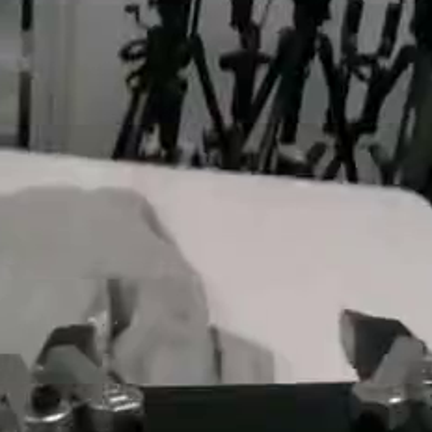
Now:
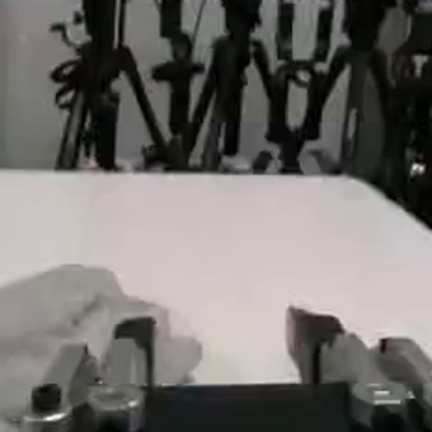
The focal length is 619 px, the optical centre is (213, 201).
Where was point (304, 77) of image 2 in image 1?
[366, 72]
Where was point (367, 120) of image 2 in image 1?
[426, 119]
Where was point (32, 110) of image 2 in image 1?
[97, 80]
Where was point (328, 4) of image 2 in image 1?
[397, 1]
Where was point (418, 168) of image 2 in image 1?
out of view
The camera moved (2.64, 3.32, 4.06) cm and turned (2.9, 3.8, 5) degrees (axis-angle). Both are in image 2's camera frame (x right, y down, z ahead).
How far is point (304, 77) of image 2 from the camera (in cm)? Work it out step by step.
Same point in image 1: (366, 72)
Lens distortion: small
Without the rotation = (366, 72) rotated by (-2.9, -3.8, -5) degrees = (312, 95)
Shift in y = 95 - 77 = 18 px
Pixels from centre = 95 - 201 = -106 px
Depth = (focal length * move down - pixels from centre * move ahead) / shift = (619 * 3.32 - (-106) * 4.06) / 18 = (2055.08 - (-430.36)) / 18 = 2485.44 / 18 = 138.1 cm
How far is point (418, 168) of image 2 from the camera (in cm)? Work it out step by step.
Same point in image 1: out of view, so can't triangulate
Depth: about 118.8 cm
